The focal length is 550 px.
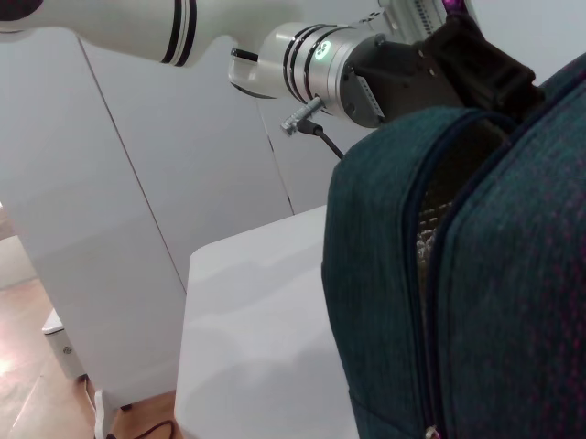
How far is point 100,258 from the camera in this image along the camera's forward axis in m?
1.716

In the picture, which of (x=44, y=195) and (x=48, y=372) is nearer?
(x=44, y=195)

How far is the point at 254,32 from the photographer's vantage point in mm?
434

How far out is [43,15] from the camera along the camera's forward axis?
1.222ft

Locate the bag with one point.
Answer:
(476, 275)

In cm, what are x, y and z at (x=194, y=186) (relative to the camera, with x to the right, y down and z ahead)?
(-30.1, -10.2, 159.9)

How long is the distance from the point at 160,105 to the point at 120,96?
0.107m

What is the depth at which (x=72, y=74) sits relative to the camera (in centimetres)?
146.9

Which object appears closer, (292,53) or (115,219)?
(292,53)

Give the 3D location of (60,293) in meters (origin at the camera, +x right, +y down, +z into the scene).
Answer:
(-0.758, 0.229, 1.780)

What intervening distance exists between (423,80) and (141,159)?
4.555 ft

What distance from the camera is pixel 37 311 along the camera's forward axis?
3118mm

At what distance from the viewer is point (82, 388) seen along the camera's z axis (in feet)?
7.365

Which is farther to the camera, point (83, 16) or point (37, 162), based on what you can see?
point (37, 162)

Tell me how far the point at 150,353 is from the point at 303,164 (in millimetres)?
862

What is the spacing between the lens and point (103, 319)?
5.982ft

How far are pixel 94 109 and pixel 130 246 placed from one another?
0.424m

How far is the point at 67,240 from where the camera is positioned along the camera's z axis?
1.690 m
